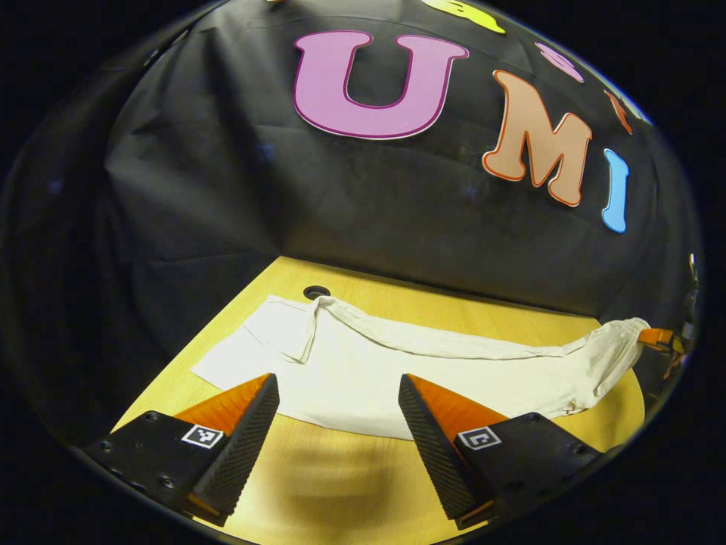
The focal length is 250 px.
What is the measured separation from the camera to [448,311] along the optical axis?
0.504 m

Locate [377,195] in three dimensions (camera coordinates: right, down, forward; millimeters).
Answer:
(30, -168, 445)

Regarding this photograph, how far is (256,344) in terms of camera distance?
329 millimetres

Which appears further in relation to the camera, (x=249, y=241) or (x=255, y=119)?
(x=249, y=241)

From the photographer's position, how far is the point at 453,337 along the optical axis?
41.3 cm

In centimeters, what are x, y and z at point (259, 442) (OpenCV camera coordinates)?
(-5.0, 9.9, 8.6)

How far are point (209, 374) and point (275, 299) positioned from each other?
0.213 meters

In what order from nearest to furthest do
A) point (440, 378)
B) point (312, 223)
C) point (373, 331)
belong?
1. point (440, 378)
2. point (373, 331)
3. point (312, 223)

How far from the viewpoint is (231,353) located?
300mm

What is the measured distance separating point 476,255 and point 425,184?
21.3 centimetres

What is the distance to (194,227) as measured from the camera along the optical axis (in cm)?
45.2

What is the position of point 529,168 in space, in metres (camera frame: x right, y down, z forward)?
(0.341, -0.236, 0.358)

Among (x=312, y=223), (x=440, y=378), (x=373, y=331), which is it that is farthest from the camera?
(x=312, y=223)

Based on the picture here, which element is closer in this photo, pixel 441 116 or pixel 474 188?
pixel 441 116

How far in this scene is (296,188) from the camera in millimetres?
451

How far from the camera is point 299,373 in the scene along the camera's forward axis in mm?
293

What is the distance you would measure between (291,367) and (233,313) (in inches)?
6.73

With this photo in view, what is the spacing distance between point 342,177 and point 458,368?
17.05 inches

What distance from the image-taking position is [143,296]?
1.433 feet

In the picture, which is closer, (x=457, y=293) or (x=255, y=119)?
(x=255, y=119)

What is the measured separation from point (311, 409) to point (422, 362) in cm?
18.5

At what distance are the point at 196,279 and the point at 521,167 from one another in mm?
794

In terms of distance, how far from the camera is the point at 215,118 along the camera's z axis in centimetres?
33.5
